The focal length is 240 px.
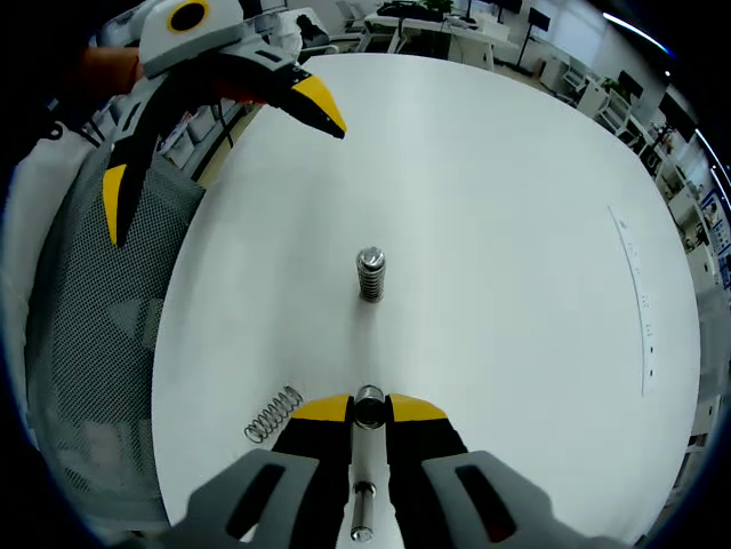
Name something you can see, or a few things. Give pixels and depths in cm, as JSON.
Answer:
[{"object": "spring-clad pin", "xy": [371, 271], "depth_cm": 12.7}, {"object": "metal pin", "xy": [369, 407], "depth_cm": 10.3}]

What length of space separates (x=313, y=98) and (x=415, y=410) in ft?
0.563

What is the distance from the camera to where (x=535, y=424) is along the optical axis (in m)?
0.137

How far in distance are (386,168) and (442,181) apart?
5.8cm

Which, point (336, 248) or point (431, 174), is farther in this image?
point (431, 174)

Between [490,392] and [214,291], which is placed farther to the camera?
[214,291]

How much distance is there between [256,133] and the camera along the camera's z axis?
26.2 cm

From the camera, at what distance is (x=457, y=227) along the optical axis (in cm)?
20.0

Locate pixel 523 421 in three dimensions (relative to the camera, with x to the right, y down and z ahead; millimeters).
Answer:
(122, 110, 140)

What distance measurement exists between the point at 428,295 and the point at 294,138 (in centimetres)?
24.5

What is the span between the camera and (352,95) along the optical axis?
0.958ft

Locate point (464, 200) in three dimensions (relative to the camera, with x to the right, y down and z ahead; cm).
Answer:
(9.1, -8.0, 21.1)

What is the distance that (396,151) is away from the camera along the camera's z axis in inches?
9.29

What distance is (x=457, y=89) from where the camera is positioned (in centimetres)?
31.1

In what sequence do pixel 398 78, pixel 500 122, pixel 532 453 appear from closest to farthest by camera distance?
pixel 532 453 < pixel 500 122 < pixel 398 78

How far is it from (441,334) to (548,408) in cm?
12.3

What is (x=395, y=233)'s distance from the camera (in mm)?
197

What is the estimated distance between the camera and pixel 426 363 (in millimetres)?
161
